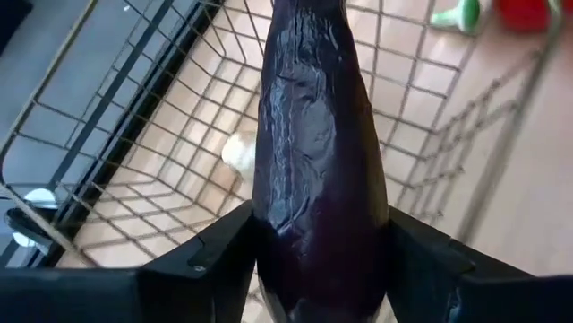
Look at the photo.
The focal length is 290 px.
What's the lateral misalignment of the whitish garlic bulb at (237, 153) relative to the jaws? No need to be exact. Best guess: 5 cm to the left.
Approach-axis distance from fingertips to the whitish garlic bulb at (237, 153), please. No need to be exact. About 14 cm along the axis.
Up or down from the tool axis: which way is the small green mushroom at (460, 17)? You'd move up.
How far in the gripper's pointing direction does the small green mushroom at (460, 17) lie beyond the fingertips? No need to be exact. 17 cm along the approach axis.
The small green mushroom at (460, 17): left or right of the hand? Hmm, right.
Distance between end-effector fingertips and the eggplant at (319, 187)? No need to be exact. I estimate 3 cm.
